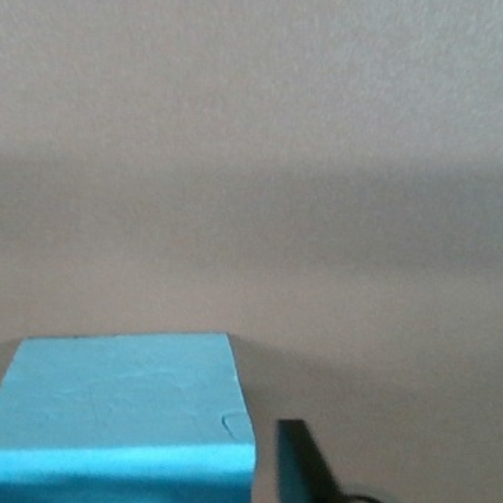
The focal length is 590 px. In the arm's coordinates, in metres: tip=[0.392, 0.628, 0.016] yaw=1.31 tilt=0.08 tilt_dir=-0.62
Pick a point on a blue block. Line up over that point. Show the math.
Blue block: at (112, 461)
Going straight down, the gripper lands at: (126, 434)
Error right in the image ≈ 0.000 m
Error up in the image ≈ 0.018 m (measured parallel to the ground, though from here the point appears below the landing spot)
Image right, in the arm's axes = (cos(yaw), sin(yaw)) = (cos(1.31), sin(1.31)) = (0.258, 0.966)
Image up, in the arm's axes = (-sin(yaw), cos(yaw)) = (-0.966, 0.258)
Move = error right × image right + error up × image up = 0.000 × (0.258, 0.966) + 0.018 × (-0.966, 0.258) = (-0.017, 0.005) m
Goal = tip + move = (0.392, 0.628) + (-0.017, 0.005) = (0.375, 0.633) m
Distance to move = √((-0.017)² + 0.005²) = 0.018 m
Lined up before the move (within 0.02 m)? 0.018 < 0.02, so yes
